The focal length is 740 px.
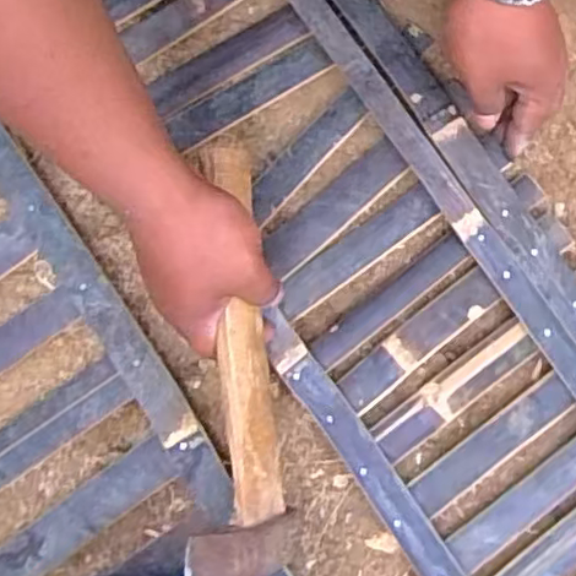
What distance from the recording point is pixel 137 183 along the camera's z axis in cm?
40.8

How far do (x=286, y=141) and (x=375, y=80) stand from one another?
84 mm

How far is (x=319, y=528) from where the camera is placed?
55.1 centimetres

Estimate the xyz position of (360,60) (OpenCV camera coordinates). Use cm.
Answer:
(5.3, -16.6, 52.0)

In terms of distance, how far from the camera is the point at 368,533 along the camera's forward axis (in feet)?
1.791

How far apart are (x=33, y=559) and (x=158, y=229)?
0.889 feet

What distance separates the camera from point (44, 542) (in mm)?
565

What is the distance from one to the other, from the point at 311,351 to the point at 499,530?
17.8 cm

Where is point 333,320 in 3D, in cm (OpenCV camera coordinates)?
(3.6, 2.2, 55.2)

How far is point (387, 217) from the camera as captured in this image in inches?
21.22

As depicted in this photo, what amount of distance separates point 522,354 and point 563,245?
83mm

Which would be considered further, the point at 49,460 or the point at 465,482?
the point at 49,460

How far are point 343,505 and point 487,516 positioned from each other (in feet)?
0.330

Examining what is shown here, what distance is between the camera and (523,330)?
0.513m

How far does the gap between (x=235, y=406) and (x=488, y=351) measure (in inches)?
6.99

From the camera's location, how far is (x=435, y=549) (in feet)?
1.694

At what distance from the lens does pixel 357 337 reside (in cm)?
53.8

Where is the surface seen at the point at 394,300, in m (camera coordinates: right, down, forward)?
(0.078, 0.008, 0.535)

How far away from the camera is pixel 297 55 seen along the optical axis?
0.545 metres
